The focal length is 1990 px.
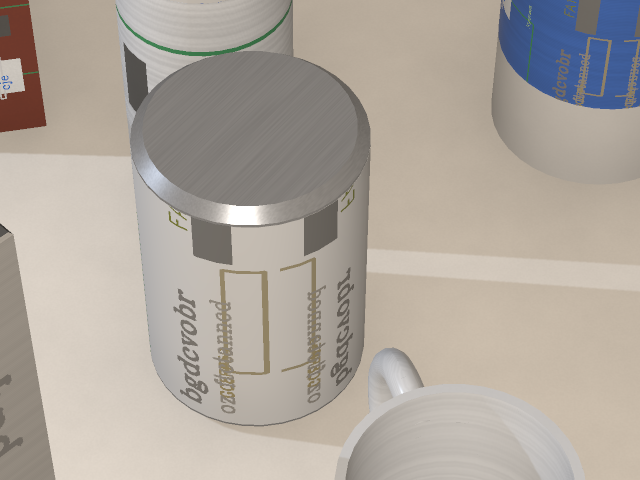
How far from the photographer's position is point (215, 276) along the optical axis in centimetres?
60.8

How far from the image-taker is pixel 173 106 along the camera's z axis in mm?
614

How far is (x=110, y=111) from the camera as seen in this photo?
76.7cm

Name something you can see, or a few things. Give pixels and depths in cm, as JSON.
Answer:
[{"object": "can", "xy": [253, 234], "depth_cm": 59.1}]

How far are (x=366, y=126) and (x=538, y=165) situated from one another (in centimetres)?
14.9

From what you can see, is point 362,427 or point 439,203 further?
point 439,203

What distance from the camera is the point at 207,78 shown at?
0.622 meters

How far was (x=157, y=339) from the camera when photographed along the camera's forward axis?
660 millimetres

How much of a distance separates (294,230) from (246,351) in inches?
2.28

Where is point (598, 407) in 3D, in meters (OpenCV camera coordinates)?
(0.095, 0.057, 0.676)

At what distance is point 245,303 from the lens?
61.6 cm

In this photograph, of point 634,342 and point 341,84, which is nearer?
point 341,84

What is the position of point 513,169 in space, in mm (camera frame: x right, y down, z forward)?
(73, -26, 748)

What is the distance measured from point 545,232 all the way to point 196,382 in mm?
151

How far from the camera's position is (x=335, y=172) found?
59.7cm

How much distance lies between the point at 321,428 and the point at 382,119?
0.482ft

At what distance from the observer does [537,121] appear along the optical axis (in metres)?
0.730

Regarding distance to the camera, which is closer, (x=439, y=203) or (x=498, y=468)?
(x=498, y=468)
